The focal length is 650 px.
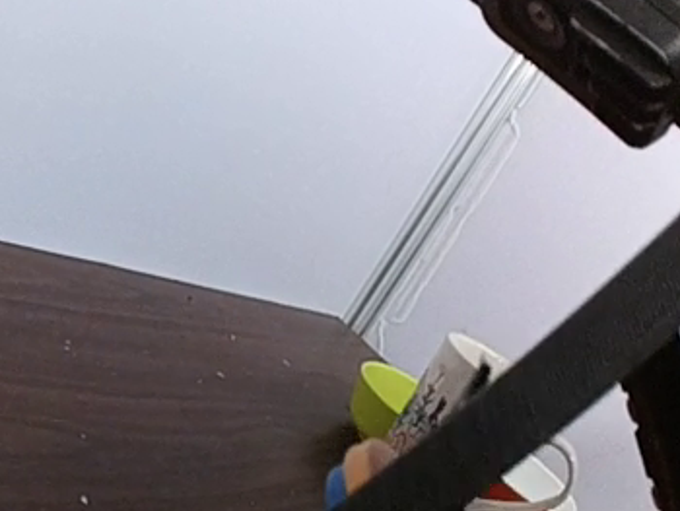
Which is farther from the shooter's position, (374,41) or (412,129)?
(412,129)

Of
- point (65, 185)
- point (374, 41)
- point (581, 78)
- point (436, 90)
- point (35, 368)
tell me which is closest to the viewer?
point (581, 78)

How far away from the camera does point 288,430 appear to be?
0.497 m

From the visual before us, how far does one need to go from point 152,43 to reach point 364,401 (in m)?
0.353

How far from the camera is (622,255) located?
729mm

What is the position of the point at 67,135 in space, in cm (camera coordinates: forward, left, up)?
(50.8, 22.6, 10.4)

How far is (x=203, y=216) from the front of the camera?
65.0cm

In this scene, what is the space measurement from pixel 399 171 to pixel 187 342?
1.291 ft

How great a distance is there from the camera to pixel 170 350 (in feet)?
1.663

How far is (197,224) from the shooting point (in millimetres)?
650

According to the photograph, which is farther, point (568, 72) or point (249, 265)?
point (249, 265)

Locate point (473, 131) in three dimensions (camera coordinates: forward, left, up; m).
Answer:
(0.867, -0.180, 0.170)

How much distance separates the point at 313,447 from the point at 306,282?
333mm

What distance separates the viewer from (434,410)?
1.397ft

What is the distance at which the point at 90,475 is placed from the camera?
319mm

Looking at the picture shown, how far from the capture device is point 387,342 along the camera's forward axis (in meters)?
0.904

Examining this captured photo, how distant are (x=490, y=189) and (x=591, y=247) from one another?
16.7 centimetres

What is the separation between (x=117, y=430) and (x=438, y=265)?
58.6cm

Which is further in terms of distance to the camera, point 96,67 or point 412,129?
point 412,129

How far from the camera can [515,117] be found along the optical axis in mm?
861

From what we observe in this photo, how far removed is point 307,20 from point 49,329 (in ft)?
1.242

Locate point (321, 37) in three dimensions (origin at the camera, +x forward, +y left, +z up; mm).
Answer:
(636, 18, 219)

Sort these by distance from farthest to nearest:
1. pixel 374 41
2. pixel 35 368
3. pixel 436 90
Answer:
pixel 436 90 > pixel 374 41 > pixel 35 368
